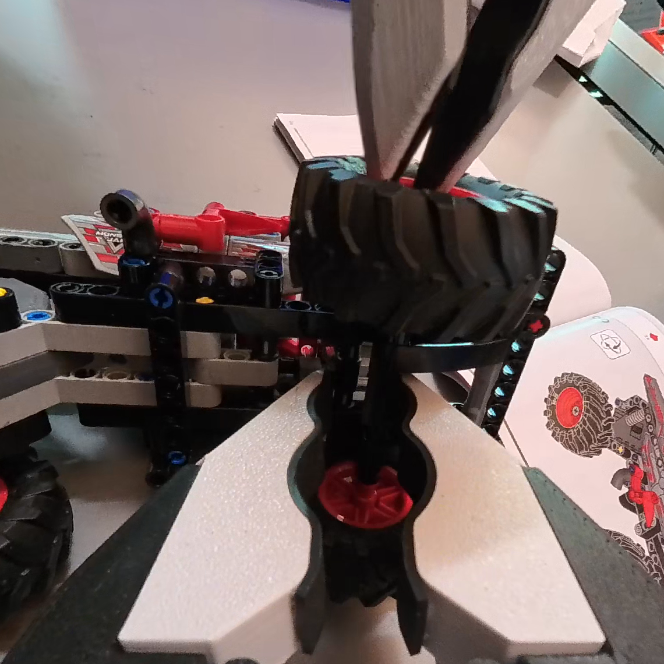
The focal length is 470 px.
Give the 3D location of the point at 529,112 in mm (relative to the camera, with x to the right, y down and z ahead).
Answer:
(163, -172, 409)

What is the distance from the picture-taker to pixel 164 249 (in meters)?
0.137

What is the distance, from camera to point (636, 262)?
304 millimetres

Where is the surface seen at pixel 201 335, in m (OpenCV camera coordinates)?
(-0.034, 0.002, 0.129)

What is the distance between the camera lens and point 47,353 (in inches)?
4.98

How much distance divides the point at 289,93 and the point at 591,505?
315 millimetres

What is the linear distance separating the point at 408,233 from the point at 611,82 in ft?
1.701

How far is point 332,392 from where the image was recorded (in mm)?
127

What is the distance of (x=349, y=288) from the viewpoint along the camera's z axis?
0.302ft

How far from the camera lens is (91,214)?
245mm

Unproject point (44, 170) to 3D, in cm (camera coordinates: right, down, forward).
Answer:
(-13.8, -7.4, 25.8)

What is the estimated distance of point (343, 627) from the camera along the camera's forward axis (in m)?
0.139

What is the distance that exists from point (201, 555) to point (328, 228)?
61 mm

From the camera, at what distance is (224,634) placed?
0.191ft

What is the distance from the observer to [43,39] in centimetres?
33.3
